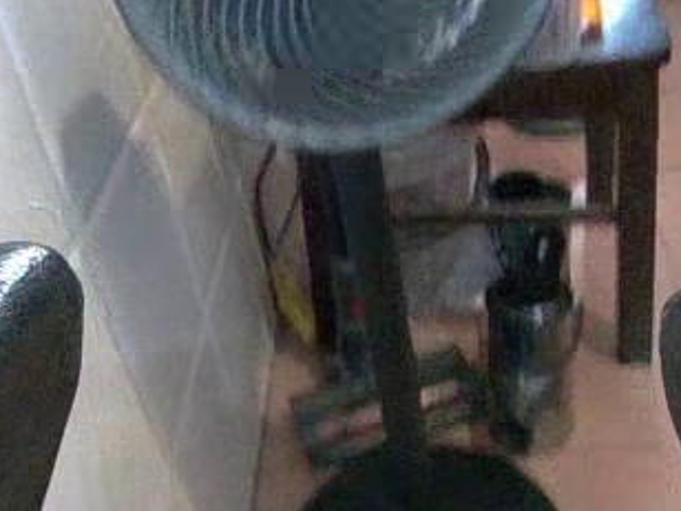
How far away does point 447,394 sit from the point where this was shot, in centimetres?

104.3 centimetres

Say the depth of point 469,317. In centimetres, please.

118.7 centimetres

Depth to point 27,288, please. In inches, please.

3.4 inches

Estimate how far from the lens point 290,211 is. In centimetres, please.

109.1 centimetres

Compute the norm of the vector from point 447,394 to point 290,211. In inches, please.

11.2 inches

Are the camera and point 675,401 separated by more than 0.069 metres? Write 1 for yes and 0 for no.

1

